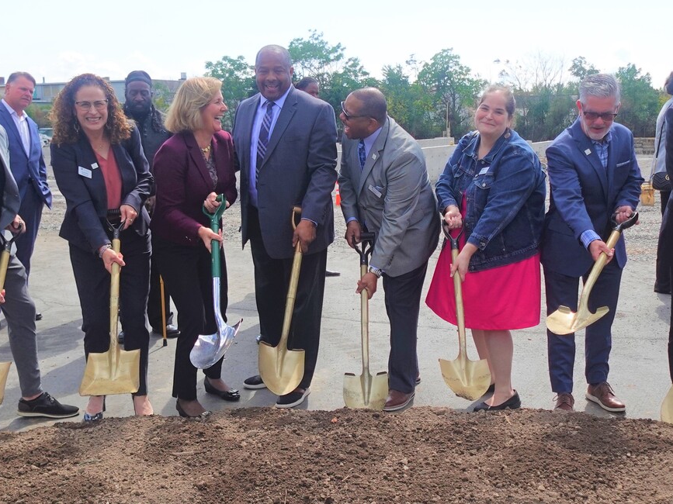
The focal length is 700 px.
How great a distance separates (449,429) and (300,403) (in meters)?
1.26

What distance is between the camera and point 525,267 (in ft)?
11.9

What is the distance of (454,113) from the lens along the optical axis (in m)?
32.9

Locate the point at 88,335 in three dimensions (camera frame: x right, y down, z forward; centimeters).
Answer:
(-130, 44, 370)

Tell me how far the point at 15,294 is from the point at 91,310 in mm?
515

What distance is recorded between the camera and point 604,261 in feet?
11.0

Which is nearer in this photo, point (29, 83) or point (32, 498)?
point (32, 498)

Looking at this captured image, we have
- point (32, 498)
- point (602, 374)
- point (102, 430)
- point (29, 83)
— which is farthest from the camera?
point (29, 83)

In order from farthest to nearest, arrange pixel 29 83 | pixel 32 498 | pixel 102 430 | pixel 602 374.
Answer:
pixel 29 83 > pixel 602 374 > pixel 102 430 > pixel 32 498

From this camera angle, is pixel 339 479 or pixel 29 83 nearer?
pixel 339 479

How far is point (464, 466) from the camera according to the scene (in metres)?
2.77

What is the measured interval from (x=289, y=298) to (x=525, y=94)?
3400cm

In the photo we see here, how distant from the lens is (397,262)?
3.75 m

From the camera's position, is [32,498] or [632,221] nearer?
[32,498]

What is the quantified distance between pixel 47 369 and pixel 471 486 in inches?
131

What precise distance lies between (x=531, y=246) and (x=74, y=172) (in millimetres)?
2396

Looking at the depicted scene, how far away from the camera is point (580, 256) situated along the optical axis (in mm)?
3614

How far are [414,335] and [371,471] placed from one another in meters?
1.27

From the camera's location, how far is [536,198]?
3677 millimetres

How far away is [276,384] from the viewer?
3695mm

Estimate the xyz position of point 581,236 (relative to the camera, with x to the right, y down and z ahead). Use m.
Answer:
(1.23, -0.08, 3.46)

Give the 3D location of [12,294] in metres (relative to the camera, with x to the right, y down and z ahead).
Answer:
(-1.76, 0.23, 3.86)

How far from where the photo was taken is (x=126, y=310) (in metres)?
3.73
